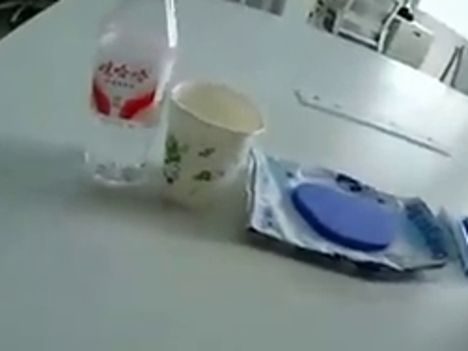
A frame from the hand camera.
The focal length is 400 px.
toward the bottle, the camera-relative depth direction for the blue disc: closer
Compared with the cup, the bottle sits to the left in the photo.
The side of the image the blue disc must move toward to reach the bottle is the left.
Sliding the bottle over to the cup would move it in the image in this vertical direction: down.
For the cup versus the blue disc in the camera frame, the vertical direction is up.
